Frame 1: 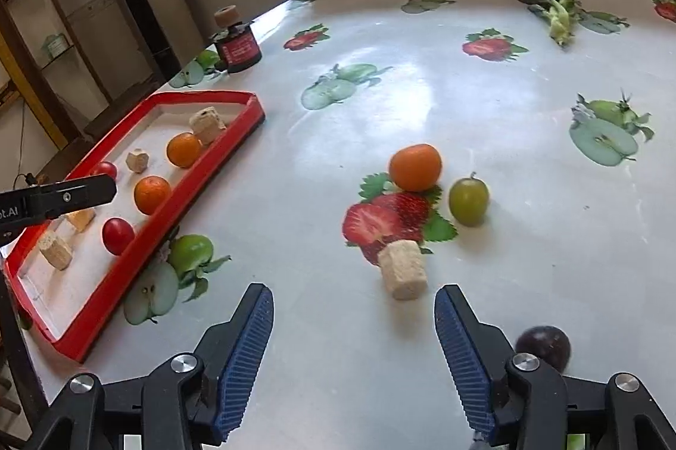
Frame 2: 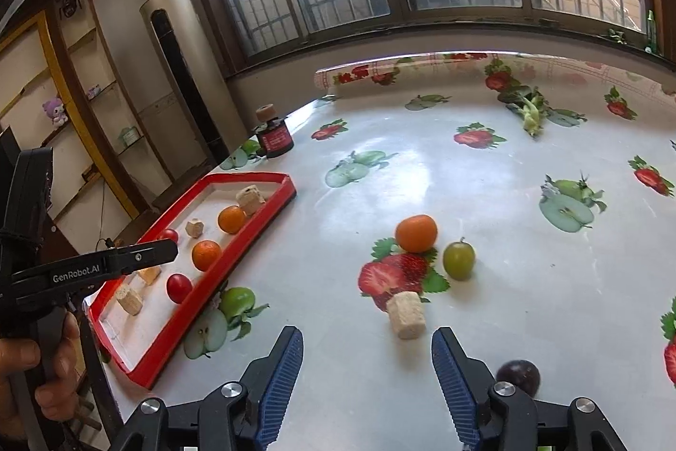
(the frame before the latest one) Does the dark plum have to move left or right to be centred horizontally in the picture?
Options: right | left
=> left
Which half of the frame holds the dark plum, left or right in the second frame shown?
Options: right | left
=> right
